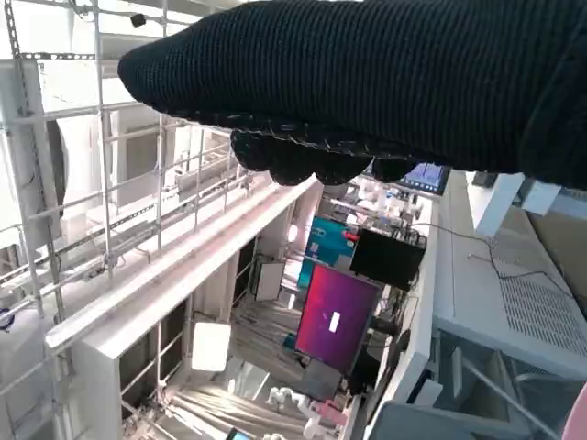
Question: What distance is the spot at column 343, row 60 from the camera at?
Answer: I'd estimate 6.0 centimetres.

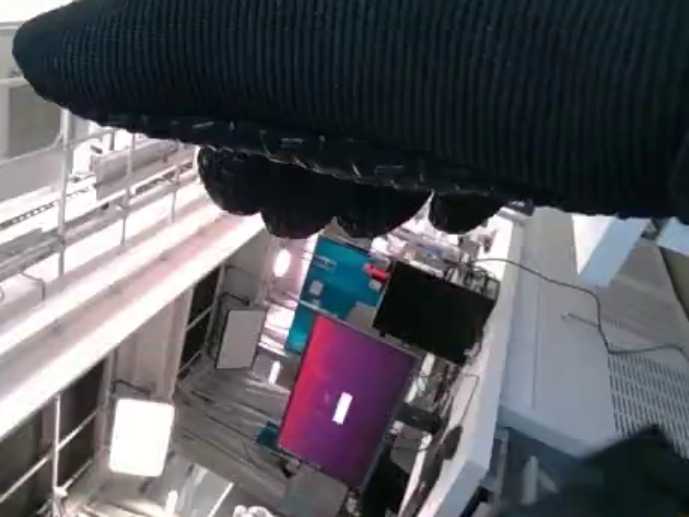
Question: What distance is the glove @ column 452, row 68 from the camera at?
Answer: I'd estimate 6.3 centimetres.

